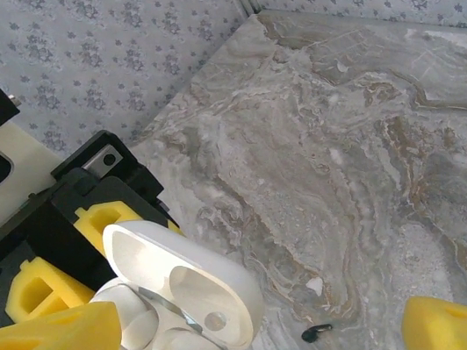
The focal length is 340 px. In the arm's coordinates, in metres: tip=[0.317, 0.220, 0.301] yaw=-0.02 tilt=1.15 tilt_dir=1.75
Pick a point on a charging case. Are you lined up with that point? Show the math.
Charging case: pixel (189, 303)
Where the gripper would land if it went straight down: (261, 316)
Error right in the picture ≈ -0.017 m
Error up in the picture ≈ 0.003 m
Picture right, in the arm's axes = (cos(yaw), sin(yaw)) = (cos(-0.02), sin(-0.02)) = (1.000, -0.020)
Picture up, in the arm's axes = (-sin(yaw), cos(yaw)) = (0.020, 1.000)
Move = error right × picture right + error up × picture up = -0.017 × (1.000, -0.020) + 0.003 × (0.020, 1.000) = (-0.017, 0.003) m
New position = tip + move = (0.317, 0.220) + (-0.017, 0.003) = (0.300, 0.223) m
Length of the move = √((-0.017)² + 0.003²) = 0.017 m
Lined up (within 0.02 m)? 0.017 < 0.02, so yes
